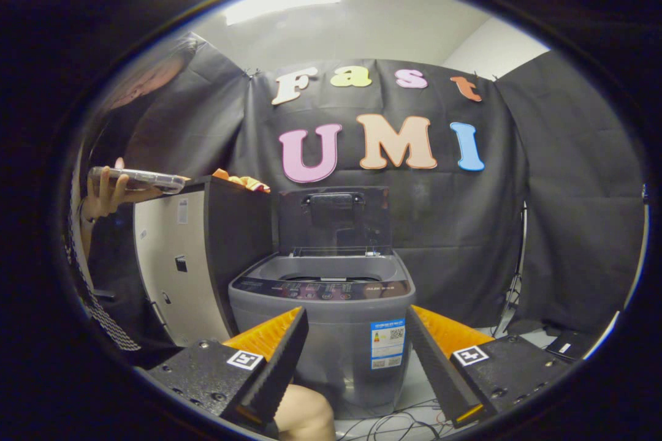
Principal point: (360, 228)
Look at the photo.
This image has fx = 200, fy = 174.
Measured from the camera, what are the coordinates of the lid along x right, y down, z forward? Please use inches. (-3.1, -1.3, 23.0)
